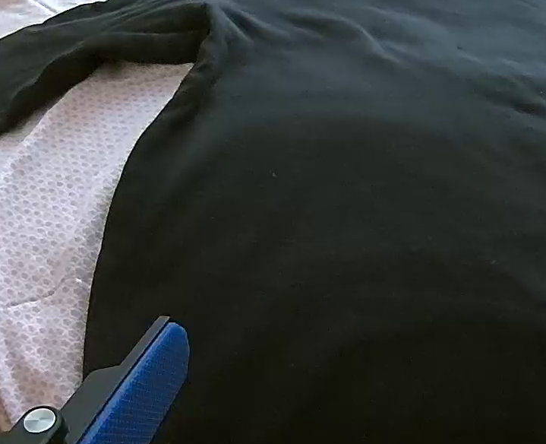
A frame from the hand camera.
Give the depth of point (204,214) relative to the camera.
19.0 cm.
Point (379,91) — depth?
22.7 cm.
Nearer to camera: point (391,438), or point (88,258)?
Point (391,438).
distance camera point (276,321)
16.7 cm.
Estimate the distance from the camera to point (544,121).
20.9 cm.
From the camera, how far is point (223,220)?
18.8 cm.
